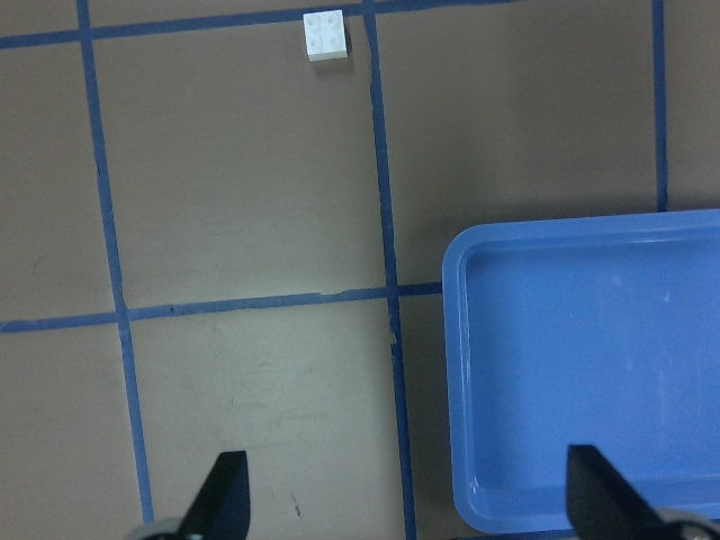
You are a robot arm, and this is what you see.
Operator: What forward distance along the tool axis separates the fingertips from the white block (millimetres)? Roughly is fine. Format: JSON
Robot: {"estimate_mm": 285}
Operator: Is the tool tip left of the white block? Format: JSON
Robot: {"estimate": false}
Operator: Where does the white block lie vertically with respect to the gripper's line of approach, according to the wrist camera (millimetres)? Roughly is fine. Format: JSON Positive means up.
Robot: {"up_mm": 223}
